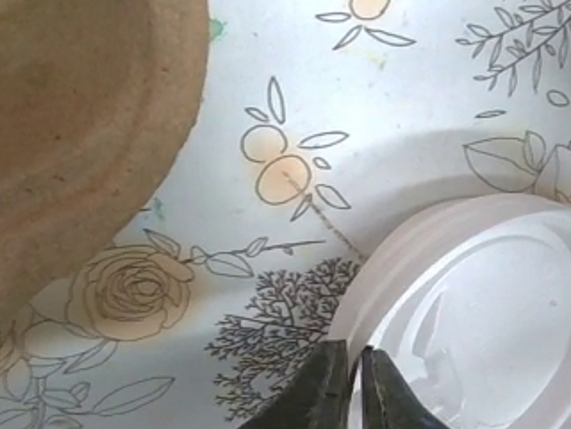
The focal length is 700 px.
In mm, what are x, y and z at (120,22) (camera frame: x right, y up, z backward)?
(-22, 25, -98)

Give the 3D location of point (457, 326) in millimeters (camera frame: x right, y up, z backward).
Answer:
(43, -28, -171)

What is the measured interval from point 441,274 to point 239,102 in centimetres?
6.1

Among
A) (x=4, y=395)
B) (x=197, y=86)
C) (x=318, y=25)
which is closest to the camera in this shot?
(x=197, y=86)

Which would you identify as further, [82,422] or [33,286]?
[82,422]

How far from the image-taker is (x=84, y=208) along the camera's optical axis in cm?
10.1

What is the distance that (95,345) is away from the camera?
0.165 m

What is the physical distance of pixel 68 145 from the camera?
0.328 ft

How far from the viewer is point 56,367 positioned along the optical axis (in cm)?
16.5

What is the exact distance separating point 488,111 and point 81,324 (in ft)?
0.348

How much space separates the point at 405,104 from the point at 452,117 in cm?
1.3

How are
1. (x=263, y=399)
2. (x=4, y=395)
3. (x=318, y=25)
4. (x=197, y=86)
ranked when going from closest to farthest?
(x=197, y=86)
(x=318, y=25)
(x=4, y=395)
(x=263, y=399)

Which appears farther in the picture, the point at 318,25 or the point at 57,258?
the point at 318,25

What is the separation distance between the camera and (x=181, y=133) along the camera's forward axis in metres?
0.100

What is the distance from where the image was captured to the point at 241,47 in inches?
5.58

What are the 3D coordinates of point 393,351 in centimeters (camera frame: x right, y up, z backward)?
(2.6, -3.3, -16.4)

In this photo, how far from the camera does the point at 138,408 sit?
0.177 meters

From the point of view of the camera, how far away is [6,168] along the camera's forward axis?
100 millimetres

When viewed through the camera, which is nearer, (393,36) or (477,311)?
(393,36)

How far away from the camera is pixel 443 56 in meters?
0.155

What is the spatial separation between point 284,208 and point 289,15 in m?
0.043

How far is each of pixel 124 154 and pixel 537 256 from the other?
0.114 m
